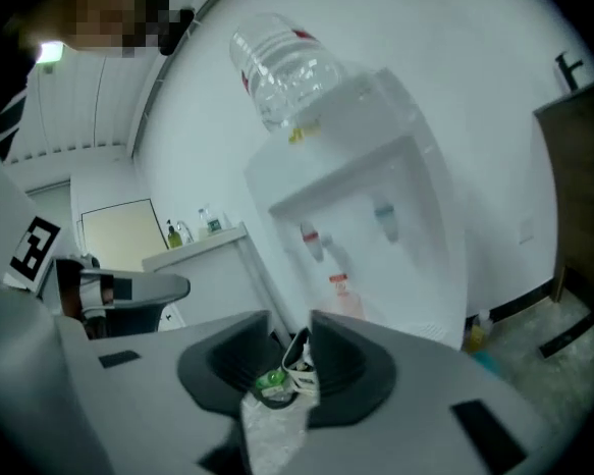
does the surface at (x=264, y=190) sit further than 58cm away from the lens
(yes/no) no
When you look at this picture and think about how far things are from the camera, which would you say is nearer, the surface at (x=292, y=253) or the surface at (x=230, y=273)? The surface at (x=292, y=253) is the nearer one.
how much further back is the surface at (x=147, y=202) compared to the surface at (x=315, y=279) Around 102.0cm deeper.
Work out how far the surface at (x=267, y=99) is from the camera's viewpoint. The surface at (x=267, y=99) sits about 25.7cm away.
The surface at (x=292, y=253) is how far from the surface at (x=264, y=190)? My estimate is 12.6cm.
